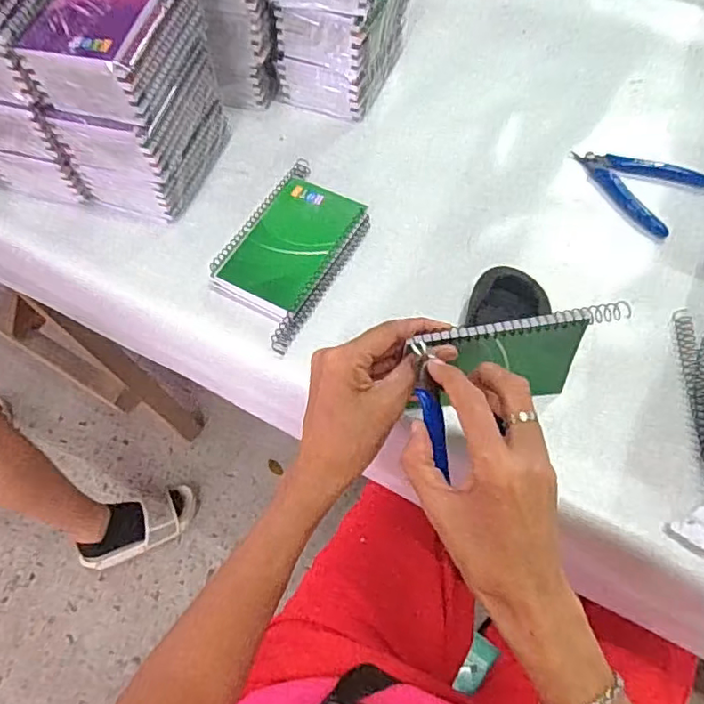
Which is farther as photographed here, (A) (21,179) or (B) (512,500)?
(A) (21,179)

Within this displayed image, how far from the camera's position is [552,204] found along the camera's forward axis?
0.543 m

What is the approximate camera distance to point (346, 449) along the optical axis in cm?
37.2

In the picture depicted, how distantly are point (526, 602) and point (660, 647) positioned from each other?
316 millimetres

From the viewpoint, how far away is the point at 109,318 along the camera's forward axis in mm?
548

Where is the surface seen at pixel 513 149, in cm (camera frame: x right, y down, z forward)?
(16.0, -20.3, 57.3)

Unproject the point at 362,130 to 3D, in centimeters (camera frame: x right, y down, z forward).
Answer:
(1.1, -23.1, 59.0)

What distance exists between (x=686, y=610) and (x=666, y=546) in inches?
2.77

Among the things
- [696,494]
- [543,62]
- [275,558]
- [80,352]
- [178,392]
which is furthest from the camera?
[178,392]

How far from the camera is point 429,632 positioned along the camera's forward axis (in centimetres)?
58.1

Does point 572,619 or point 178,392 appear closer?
point 572,619

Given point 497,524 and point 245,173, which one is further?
point 245,173

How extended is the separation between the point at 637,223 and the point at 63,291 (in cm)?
54.7

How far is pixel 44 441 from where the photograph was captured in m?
1.223

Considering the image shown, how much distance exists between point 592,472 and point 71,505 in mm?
841

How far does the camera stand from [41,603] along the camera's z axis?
43.43 inches

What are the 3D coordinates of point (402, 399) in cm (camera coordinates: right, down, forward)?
(3.3, 3.1, 38.4)

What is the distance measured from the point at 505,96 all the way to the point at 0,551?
121.4 centimetres

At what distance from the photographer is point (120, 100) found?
424 millimetres

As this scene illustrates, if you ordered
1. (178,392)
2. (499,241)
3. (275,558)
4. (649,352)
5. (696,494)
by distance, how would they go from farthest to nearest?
(178,392) > (499,241) > (649,352) > (696,494) > (275,558)

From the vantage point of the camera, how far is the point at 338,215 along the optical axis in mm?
516

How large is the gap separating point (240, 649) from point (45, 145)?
1.420 ft

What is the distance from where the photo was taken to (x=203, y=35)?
0.492m
